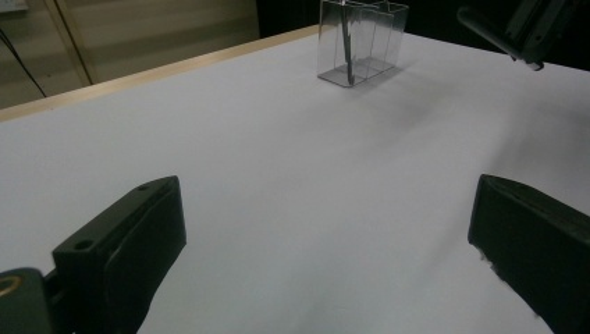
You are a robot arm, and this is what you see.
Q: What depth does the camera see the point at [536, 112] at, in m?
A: 0.361 meters
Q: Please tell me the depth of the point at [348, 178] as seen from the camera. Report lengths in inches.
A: 10.3 inches
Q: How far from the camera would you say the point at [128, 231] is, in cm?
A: 6.4 centimeters
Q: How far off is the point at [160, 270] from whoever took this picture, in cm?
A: 7.7 centimeters
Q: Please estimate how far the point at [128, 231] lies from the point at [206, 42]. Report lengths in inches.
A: 68.2 inches
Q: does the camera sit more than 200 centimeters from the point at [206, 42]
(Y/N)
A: N
